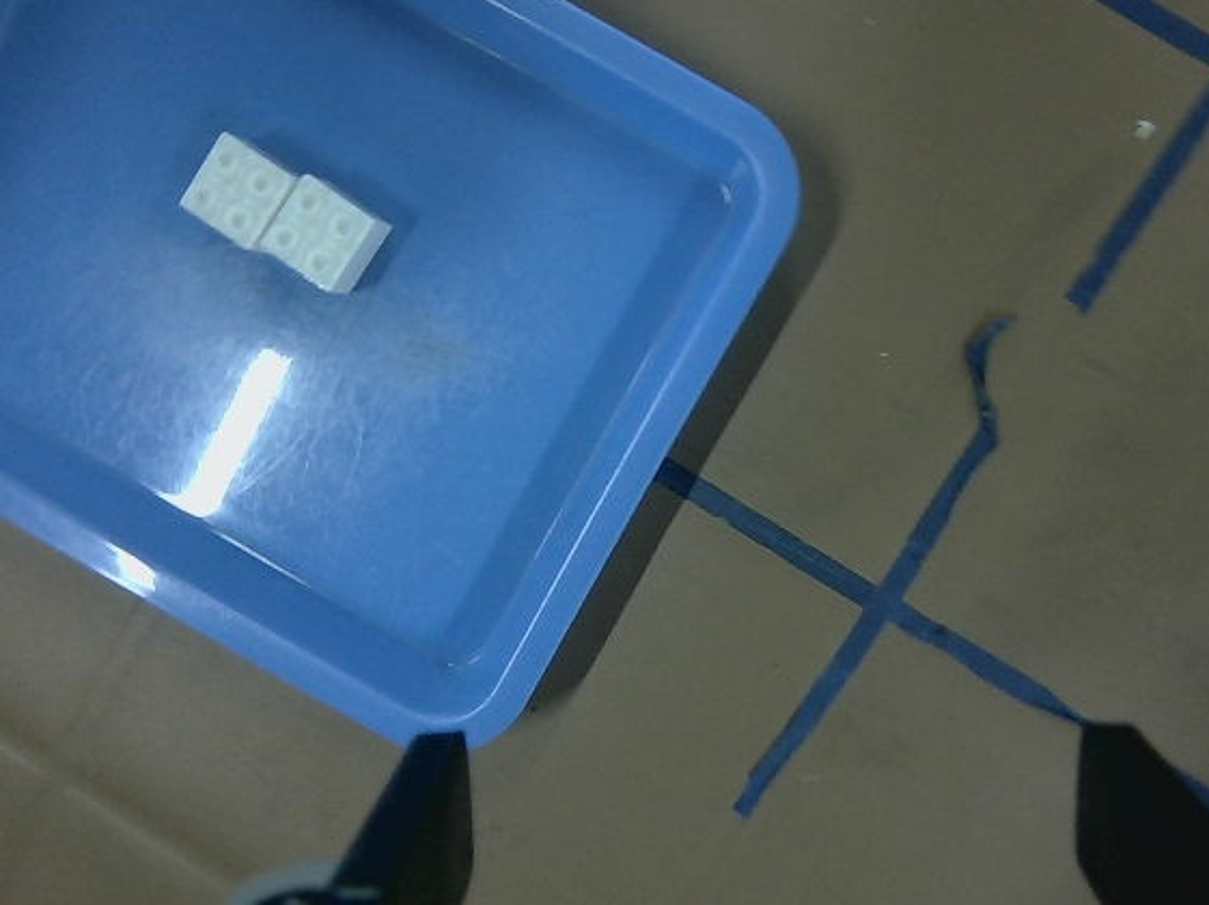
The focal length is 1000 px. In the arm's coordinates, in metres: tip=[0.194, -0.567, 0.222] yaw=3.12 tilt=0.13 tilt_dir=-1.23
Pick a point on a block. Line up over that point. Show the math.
Block: at (238, 192)
Where the gripper would land: (755, 542)
Offset right in the picture ≈ -0.189 m
Offset up in the picture ≈ 0.136 m
Picture right, in the arm's axes = (cos(yaw), sin(yaw)) = (cos(3.12), sin(3.12)) = (-1.000, 0.022)
Picture up, in the arm's axes = (-sin(yaw), cos(yaw)) = (-0.022, -1.000)
Move = offset right × picture right + offset up × picture up = -0.189 × (-1.000, 0.022) + 0.136 × (-0.022, -1.000) = (0.186, -0.140) m
Goal = tip + move = (0.194, -0.567) + (0.186, -0.140) = (0.380, -0.707) m
Length of the move = √(0.186² + (-0.140)²) = 0.233 m
Lined up before the move (within 0.02 m)? 0.233 ≥ 0.02, so no
